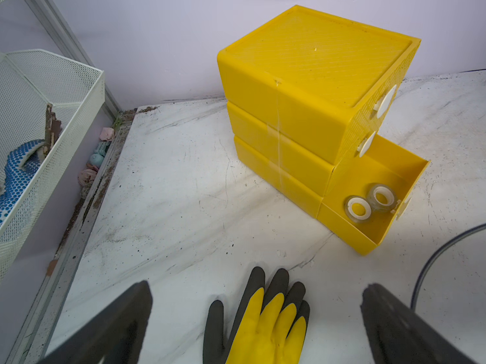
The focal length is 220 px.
Operator question: how far should I jog the arm left/right and up/down to center on the yellow drawer near <313, 70> (cm)?
Relative to where the gripper currently aims, the yellow drawer near <313, 70> lies 6.7 cm right and 6.9 cm up.
How far do the fingertips need to slide left or right to match up with the glove near <261, 347> (cm)?
For the fingers to line up with the glove near <261, 347>, the hand should shift 0.3 cm right.
What's the approach-axis offset to the glove near <261, 347> from the fingertips (cm)?
The axial distance from the jaws to the glove near <261, 347> is 9.3 cm.
Would the gripper still be short of the yellow drawer near <313, 70> after advancing 40 cm in the direction it points? True or false?
false
